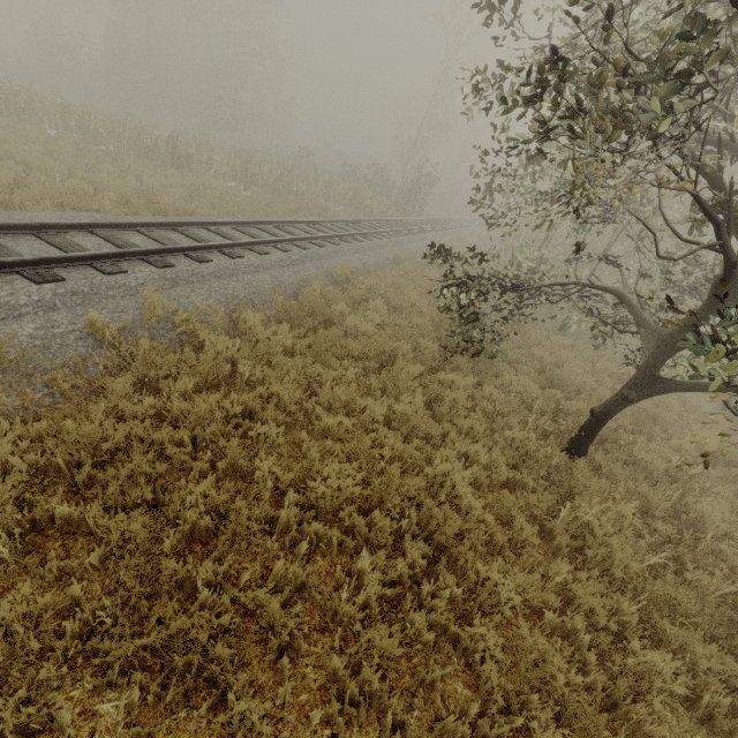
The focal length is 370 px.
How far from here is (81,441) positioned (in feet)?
12.7

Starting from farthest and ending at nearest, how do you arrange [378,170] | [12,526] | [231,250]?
[378,170] → [231,250] → [12,526]

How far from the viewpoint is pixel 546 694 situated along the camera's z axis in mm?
3275

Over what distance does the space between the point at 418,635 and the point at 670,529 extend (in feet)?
15.5

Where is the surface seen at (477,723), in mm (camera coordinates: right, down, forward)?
(864, 2811, 2926)

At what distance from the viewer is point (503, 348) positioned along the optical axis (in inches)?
393

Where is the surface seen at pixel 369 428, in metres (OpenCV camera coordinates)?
(0.01, 0.96, 5.98)

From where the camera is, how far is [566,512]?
16.6ft

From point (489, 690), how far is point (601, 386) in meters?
8.50

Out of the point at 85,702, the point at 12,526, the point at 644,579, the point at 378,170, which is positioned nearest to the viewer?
the point at 85,702

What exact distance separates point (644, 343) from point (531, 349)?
4373 mm

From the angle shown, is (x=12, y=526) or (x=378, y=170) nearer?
(x=12, y=526)

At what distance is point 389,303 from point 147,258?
642 cm

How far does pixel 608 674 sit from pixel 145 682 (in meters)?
4.07

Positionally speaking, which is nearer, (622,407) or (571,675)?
(571,675)

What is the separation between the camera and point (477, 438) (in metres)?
6.49

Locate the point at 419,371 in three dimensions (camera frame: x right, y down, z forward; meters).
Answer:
(1.03, 0.06, 7.55)

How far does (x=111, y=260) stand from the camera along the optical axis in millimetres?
6895

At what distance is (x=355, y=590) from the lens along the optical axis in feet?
12.6

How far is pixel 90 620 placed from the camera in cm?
281

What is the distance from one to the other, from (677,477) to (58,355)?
1068cm

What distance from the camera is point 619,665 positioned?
388cm

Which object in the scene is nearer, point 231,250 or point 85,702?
point 85,702
